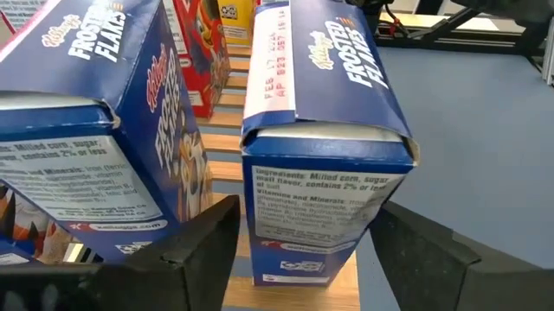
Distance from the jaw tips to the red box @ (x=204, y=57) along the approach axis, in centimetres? 12.9 centimetres.
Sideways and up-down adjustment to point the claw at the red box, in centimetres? Shift 6.7 centimetres to the left and 5.5 centimetres up.
